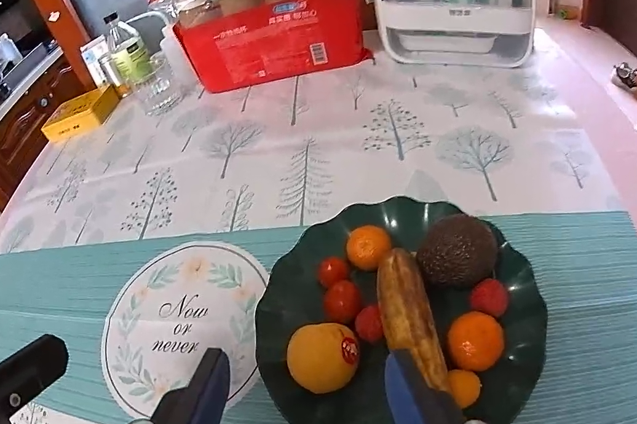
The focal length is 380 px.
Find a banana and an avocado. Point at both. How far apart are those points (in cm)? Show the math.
Banana: pixel (411, 316), depth ≈ 24.3 cm
Avocado: pixel (457, 248), depth ≈ 27.9 cm
Offset in the image plane ≈ 6.7 cm
Depth offset = 27.9 - 24.3 = 3.6 cm
Distance = sqrt(offset in the image plane^2 + depth offset^2) = sqrt(6.7^2 + 3.6^2) = 7.6 cm
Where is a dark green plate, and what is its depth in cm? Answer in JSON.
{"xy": [281, 291], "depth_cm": 33.2}
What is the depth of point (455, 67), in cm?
51.7
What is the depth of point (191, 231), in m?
0.429
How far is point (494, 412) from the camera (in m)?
0.232
